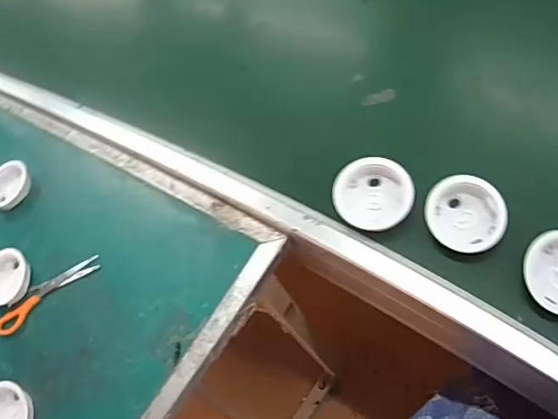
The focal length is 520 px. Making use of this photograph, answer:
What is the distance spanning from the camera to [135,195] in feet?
1.955

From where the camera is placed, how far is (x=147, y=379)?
490mm

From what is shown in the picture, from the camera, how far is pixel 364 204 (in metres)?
0.490

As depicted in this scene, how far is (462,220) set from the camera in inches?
18.13
